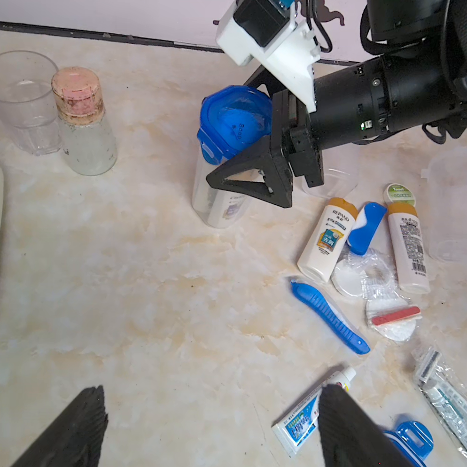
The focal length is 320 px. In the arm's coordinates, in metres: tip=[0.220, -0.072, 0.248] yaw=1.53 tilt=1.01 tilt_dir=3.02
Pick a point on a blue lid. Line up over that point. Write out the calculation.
Blue lid: pixel (234, 118)
Going straight down, the gripper lands at: (174, 420)
Gap right in the image ≈ 0.037 m
Gap up in the image ≈ 0.227 m
Image right, in the arm's axes = (cos(yaw), sin(yaw)) = (cos(1.53), sin(1.53)) = (0.041, 0.999)
Image up, in the arm's axes = (-sin(yaw), cos(yaw)) = (-0.999, 0.041)
Move = gap right × image right + gap up × image up = 0.037 × (0.041, 0.999) + 0.227 × (-0.999, 0.041) = (-0.225, 0.046) m
Goal = tip + move = (0.220, -0.072) + (-0.225, 0.046) = (-0.005, -0.026) m
Distance to move = √((-0.225)² + 0.046²) = 0.230 m
Lined up already (within 0.02 m)? 0.230 ≥ 0.02, so no
